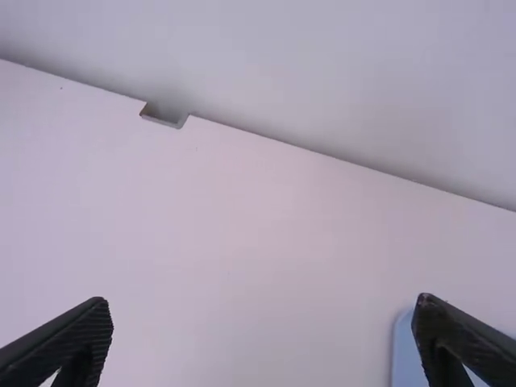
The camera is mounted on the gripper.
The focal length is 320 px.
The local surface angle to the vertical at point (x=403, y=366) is 89 degrees.
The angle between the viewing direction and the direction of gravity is 33 degrees.
